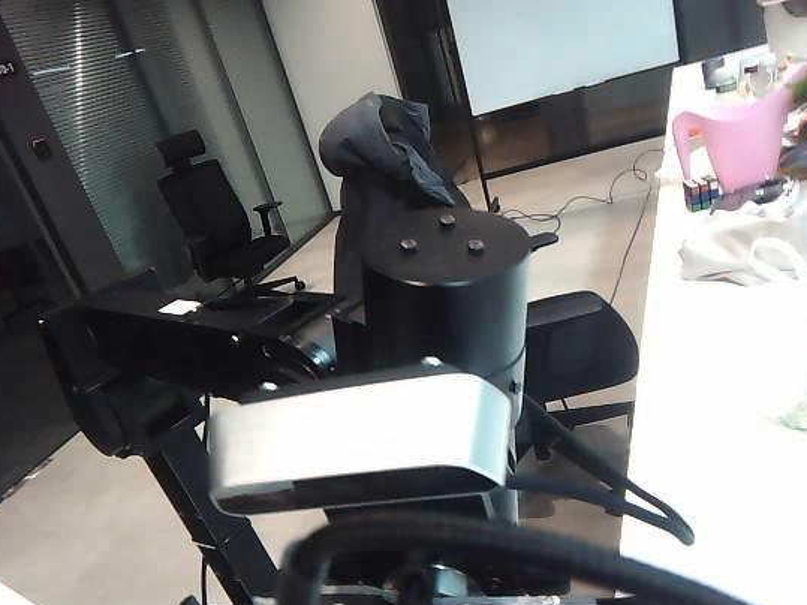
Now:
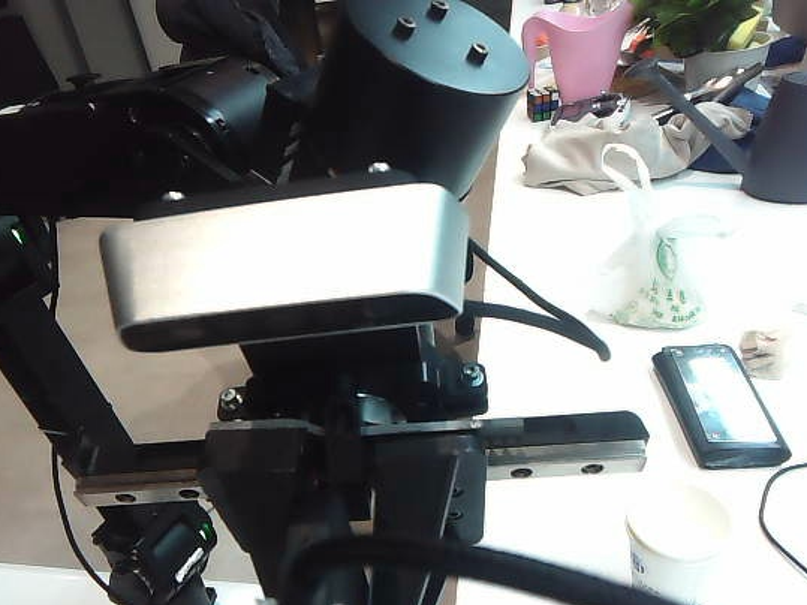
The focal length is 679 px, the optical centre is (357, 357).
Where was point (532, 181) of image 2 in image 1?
[690, 275]
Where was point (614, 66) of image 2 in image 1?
[778, 149]
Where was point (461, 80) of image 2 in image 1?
[466, 275]
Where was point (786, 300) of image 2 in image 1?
out of view
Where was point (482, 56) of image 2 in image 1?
[480, 251]
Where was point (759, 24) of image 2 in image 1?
out of view
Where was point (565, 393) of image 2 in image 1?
[725, 507]
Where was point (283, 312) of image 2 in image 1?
moved
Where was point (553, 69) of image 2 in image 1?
[709, 159]
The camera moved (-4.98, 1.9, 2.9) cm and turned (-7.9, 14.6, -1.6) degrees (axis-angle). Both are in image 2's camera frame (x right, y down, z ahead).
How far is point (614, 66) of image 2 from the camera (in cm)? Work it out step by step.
Match in image 1: (778, 149)
Lens distortion: small
With the camera's turn undone = (778, 149) rotated by (7.9, -14.6, 1.6) degrees = (587, 81)
Shift in x = 587 - 614 = -27 px
Pixels from centre = 587 - 357 = 230 px
Depth = (focal length × move right - pixels from centre × move ahead) / shift = (679 × (-4.98) - 230 × 2.9) / (-27) = (-3381.42 - 667) / (-27) = -4048.42 / (-27) = 149.9 cm
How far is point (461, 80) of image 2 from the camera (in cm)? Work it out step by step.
Match in image 1: (466, 275)
Lens distortion: small
With the camera's turn undone = (466, 275) rotated by (7.9, -14.6, 1.6) degrees = (296, 179)
Shift in x = 296 - 461 = -165 px
Pixels from centre = 296 - 357 = -61 px
Depth = (focal length × move right - pixels from centre × move ahead) / shift = (679 × (-4.98) - (-61) × 2.9) / (-165) = (-3381.42 - (-176.9)) / (-165) = -3204.52 / (-165) = 19.4 cm
